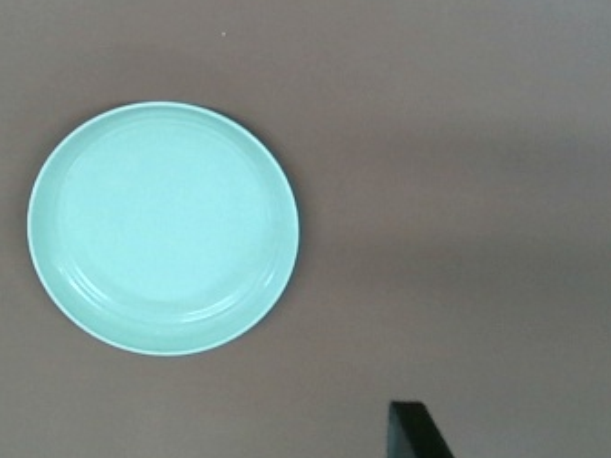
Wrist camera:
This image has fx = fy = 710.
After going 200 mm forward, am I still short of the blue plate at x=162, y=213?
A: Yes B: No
A
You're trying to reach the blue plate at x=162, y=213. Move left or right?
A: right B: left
B
